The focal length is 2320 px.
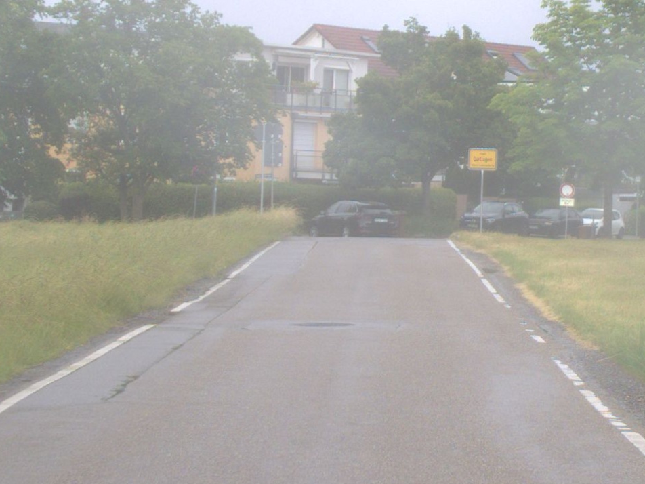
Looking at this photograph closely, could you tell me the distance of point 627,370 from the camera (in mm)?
21002

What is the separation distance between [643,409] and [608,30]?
5591 centimetres

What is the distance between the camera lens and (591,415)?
16946 mm

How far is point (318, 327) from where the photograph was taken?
2674 cm

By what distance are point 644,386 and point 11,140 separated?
5968cm

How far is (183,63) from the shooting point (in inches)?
3158

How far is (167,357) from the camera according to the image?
72.3 ft

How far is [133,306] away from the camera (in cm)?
2940

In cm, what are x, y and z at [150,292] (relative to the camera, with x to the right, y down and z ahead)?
(-233, 68, 3160)

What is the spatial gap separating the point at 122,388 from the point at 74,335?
19.0 ft

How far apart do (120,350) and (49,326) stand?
5.45 feet

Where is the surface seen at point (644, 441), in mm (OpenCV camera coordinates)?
(2121, 1305, 15238)

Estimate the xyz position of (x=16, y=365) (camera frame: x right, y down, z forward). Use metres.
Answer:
(-2.73, 1.10, 20.84)

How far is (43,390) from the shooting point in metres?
18.5

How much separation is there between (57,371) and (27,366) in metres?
0.42

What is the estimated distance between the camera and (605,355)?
22956mm

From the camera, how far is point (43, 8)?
3117 inches

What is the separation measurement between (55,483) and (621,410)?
6137 millimetres
